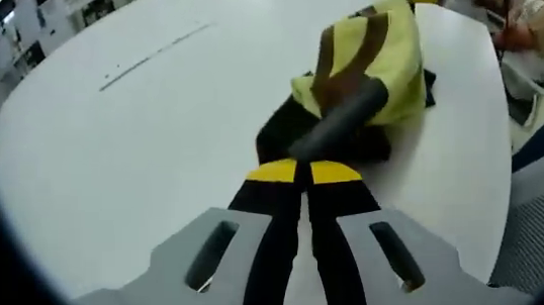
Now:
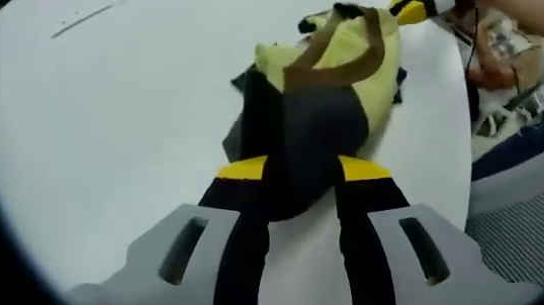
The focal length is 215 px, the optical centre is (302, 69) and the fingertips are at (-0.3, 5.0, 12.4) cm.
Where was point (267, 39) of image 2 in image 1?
[299, 72]
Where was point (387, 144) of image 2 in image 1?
[423, 150]
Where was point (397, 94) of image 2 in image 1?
[429, 97]
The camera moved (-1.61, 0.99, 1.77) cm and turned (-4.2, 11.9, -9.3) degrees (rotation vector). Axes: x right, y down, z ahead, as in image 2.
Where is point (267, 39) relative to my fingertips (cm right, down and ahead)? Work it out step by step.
In image 1: (299, 72)
Lens distortion: too large to triangulate
Depth ≈ 26.9 cm
Right of the camera = (x − centre x) × depth / focal length = (267 − 302) × 26.9 / 215 = -4.4 cm
Down from the camera = (y − centre y) × depth / focal length = (39 − 69) × 26.9 / 215 = -3.8 cm
Offset = (right, down, depth) − fingertips = (-4.4, -3.8, 26.9) − (-0.3, 5.0, 12.4) = (-4.1, -8.8, 14.5) cm
Between the fingers? no
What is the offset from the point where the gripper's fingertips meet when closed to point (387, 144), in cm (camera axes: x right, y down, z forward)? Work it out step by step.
In image 1: (423, 150)
Lens distortion: too large to triangulate
Depth ≈ 19.5 cm
Right of the camera ≈ 8.6 cm
Down from the camera ≈ 7.6 cm
Offset = (right, down, depth) − fingertips = (8.6, 7.6, 19.5) − (-0.3, 5.0, 12.4) = (8.9, 2.6, 7.1) cm
Between the fingers? no
